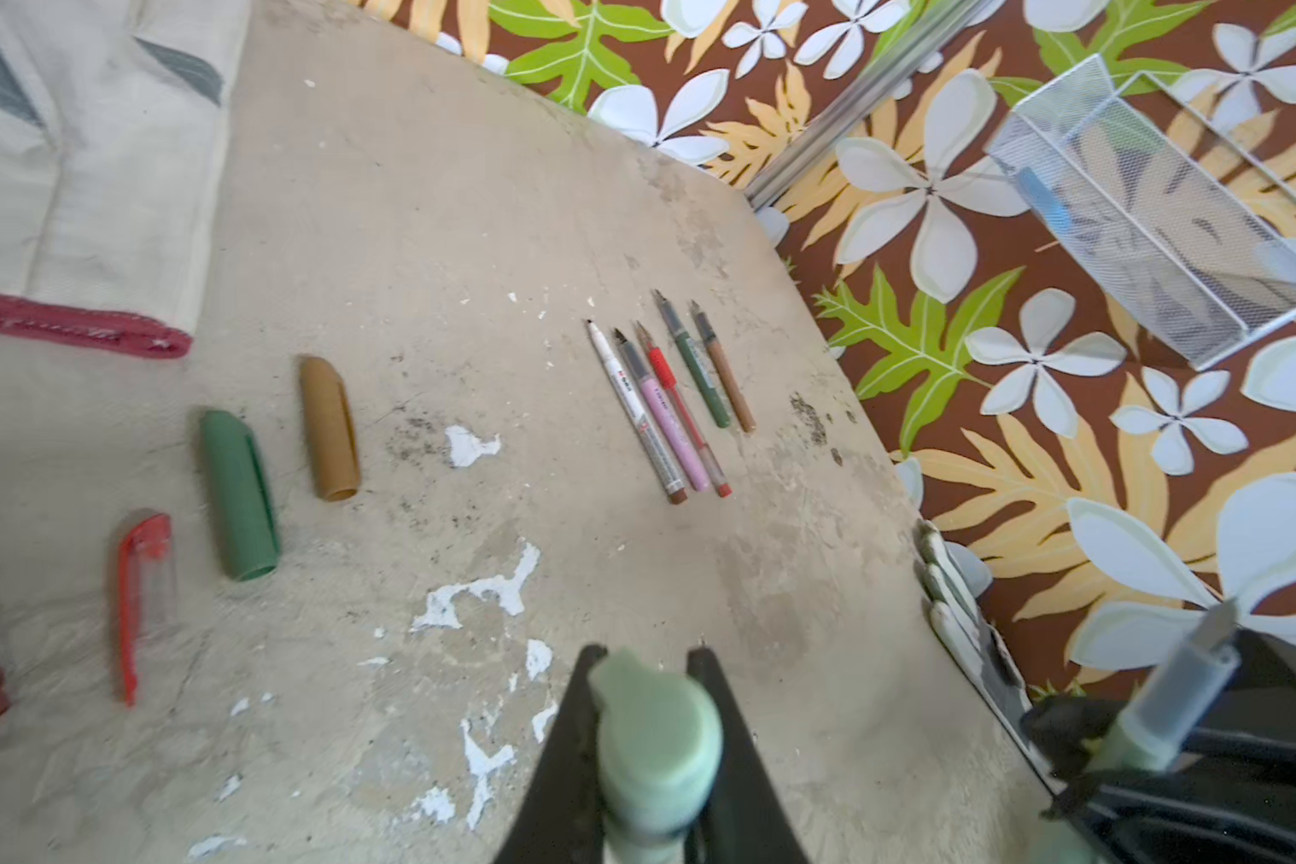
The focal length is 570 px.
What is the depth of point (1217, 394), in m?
0.544
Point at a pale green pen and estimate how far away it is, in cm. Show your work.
Location: (668, 312)
Edges: (658, 291), (726, 427)
Apparent span = √((726 − 658)² + (427 − 291)²) = 152 px
True span ≈ 12.2 cm
Depth = focal length × true span ÷ apparent span = 570 × 12.2 ÷ 152 = 45.8 cm
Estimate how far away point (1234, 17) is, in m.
0.549
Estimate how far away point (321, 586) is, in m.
0.211
